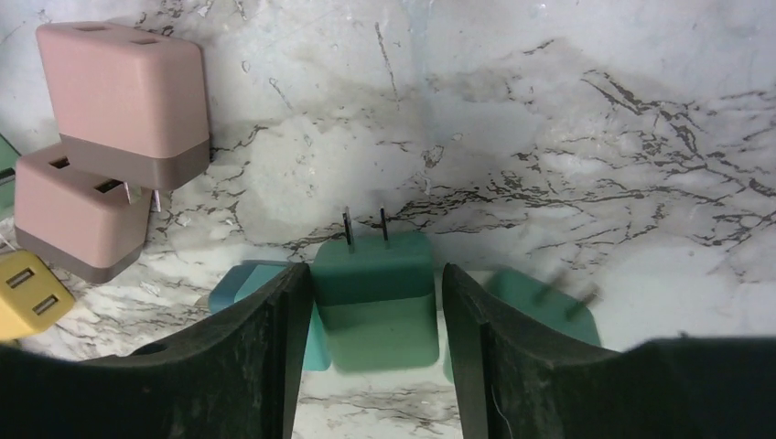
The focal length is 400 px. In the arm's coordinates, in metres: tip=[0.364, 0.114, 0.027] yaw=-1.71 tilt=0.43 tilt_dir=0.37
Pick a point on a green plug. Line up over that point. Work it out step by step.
Green plug: at (372, 275)
Spot straight below the gripper: (376, 272)
Error right in the picture ≈ 0.002 m
Error up in the picture ≈ 0.006 m
Picture right, in the arm's axes = (cos(yaw), sin(yaw)) = (cos(-1.71), sin(-1.71)) = (-0.139, -0.990)
Picture up, in the arm's axes = (-sin(yaw), cos(yaw)) = (0.990, -0.139)
Move = error right × picture right + error up × picture up = 0.002 × (-0.139, -0.990) + 0.006 × (0.990, -0.139) = (0.006, -0.003) m
Goal = tip + move = (0.364, 0.114) + (0.006, -0.003) = (0.370, 0.111) m
Length of the move = √(0.006² + (-0.003)²) = 0.007 m
Lined up already (within 0.02 m)? 0.007 < 0.02, so yes
